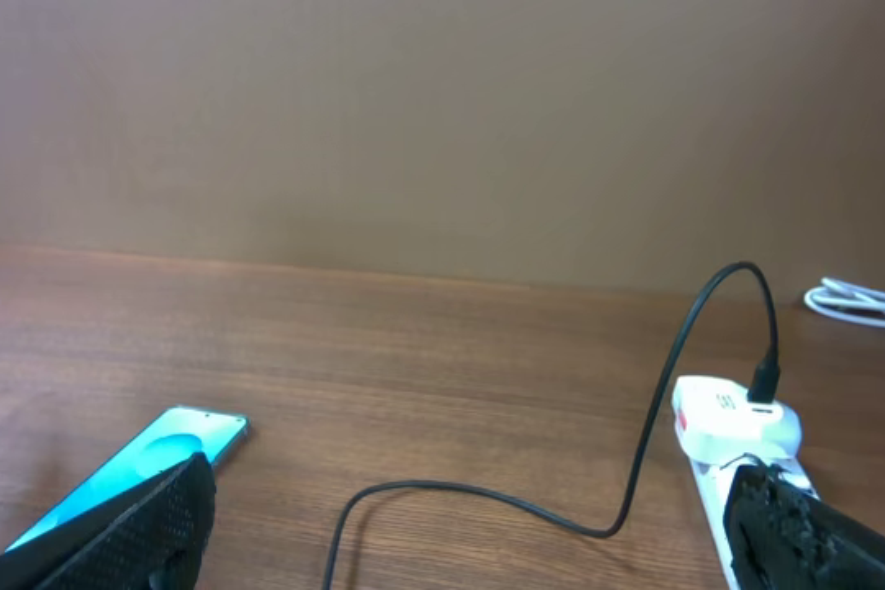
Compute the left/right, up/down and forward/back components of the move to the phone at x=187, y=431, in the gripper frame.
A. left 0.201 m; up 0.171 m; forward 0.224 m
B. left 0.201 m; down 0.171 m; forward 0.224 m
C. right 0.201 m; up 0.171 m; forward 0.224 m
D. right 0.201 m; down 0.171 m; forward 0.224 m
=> B
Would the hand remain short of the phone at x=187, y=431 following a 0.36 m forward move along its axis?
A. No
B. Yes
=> A
